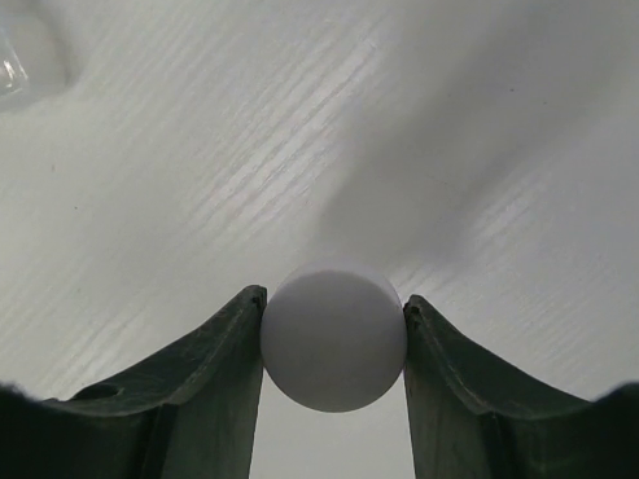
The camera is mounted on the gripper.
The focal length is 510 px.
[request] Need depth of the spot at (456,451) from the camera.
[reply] Depth: 0.076 metres.
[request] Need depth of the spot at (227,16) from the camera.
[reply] Depth: 0.168 metres.
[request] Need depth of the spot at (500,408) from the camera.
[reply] Depth: 0.064 metres.
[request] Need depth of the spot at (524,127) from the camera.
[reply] Depth: 0.164 metres.
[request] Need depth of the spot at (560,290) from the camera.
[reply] Depth: 0.180 metres.
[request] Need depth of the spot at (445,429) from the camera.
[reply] Depth: 0.085 metres.
